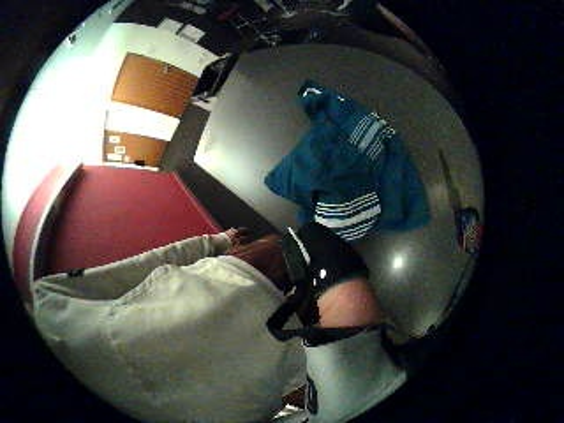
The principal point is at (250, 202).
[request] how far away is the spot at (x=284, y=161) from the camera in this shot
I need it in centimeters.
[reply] Around 31.7 cm.
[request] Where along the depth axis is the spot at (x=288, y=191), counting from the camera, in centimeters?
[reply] Around 30.8 cm.
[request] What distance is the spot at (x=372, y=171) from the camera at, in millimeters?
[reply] Around 194 mm.
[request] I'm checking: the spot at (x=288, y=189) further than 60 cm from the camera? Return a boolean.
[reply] False
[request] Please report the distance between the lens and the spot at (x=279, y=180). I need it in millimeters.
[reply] Around 325 mm.
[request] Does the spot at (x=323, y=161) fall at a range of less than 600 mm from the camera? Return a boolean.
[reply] True
